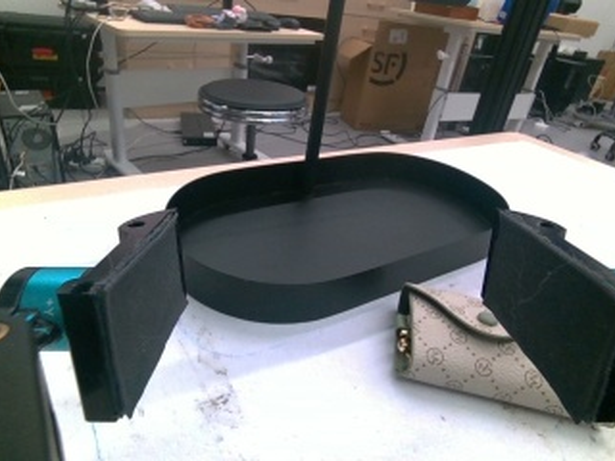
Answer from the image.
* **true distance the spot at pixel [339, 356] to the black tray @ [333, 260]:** 92 mm
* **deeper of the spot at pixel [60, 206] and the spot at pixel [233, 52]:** The spot at pixel [233, 52]
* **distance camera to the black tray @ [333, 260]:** 313 mm
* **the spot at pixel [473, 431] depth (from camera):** 204 mm
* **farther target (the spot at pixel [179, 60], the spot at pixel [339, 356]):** The spot at pixel [179, 60]
